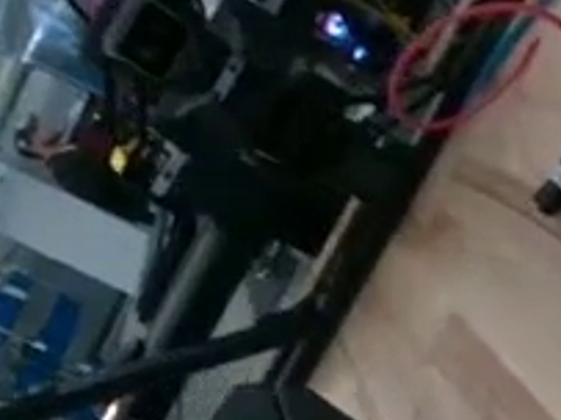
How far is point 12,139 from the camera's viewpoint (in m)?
3.970

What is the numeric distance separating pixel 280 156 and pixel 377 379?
8.83 inches

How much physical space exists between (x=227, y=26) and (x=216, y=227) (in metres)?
0.500

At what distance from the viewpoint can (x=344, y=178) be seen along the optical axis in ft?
2.444

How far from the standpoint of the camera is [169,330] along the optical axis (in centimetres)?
104.0

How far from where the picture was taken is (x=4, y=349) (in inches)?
151.72

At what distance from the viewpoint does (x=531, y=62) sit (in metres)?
0.620

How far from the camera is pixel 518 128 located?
0.587 meters

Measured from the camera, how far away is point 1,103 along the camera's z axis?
3.984 m

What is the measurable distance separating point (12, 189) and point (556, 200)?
3721 millimetres

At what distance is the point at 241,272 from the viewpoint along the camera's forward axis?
1035mm

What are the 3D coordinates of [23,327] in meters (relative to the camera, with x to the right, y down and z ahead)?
(-1.152, 0.523, 3.873)

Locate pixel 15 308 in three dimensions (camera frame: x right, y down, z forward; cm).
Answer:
(-119.5, 43.9, 389.4)

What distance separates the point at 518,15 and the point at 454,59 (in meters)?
0.072

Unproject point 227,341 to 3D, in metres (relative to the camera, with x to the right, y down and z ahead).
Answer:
(-0.047, 0.113, 0.762)

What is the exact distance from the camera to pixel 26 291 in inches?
154.34
